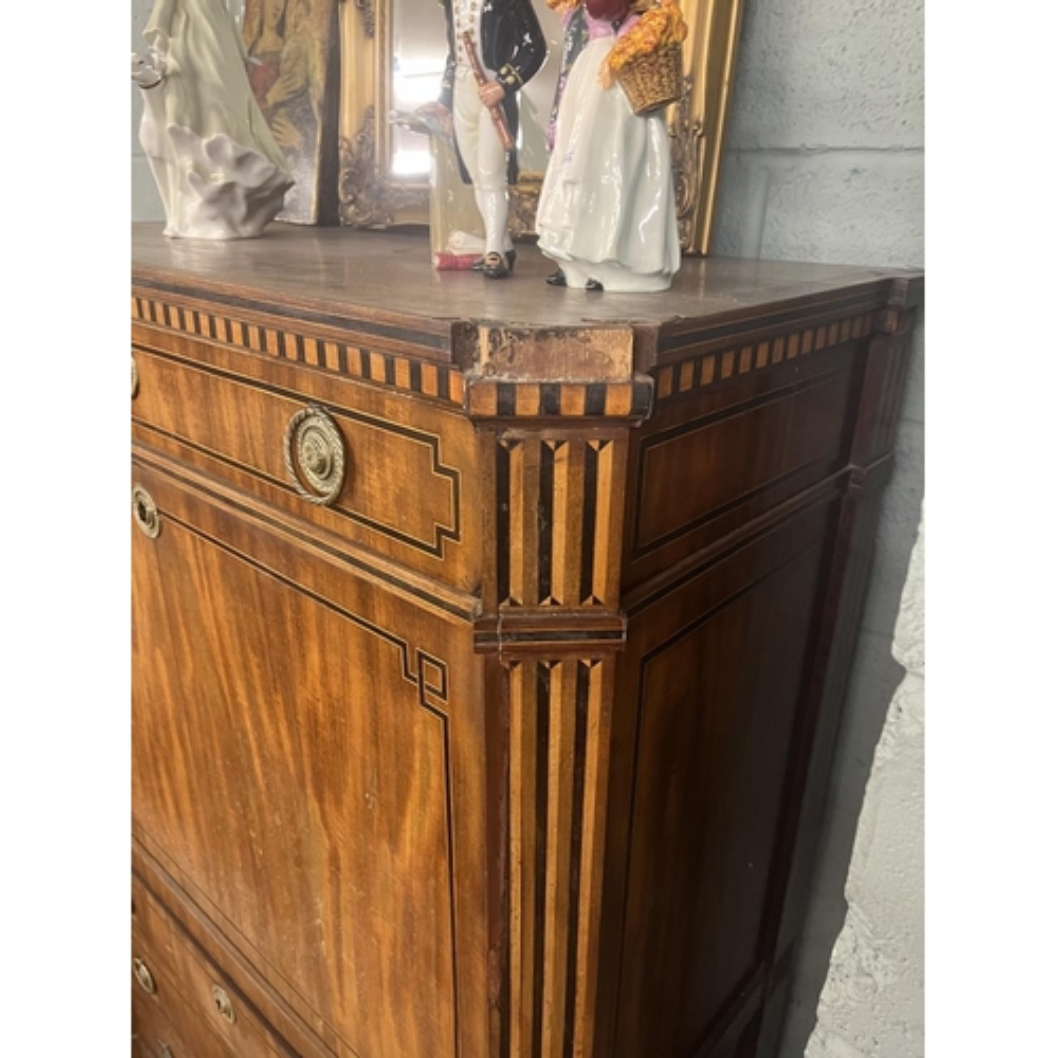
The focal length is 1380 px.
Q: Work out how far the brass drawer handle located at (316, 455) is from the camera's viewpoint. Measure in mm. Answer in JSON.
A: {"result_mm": 829}
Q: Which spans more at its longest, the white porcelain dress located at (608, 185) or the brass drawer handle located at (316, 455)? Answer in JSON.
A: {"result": "white porcelain dress"}
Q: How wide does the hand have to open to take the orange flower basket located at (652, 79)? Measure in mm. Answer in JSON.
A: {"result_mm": 44}
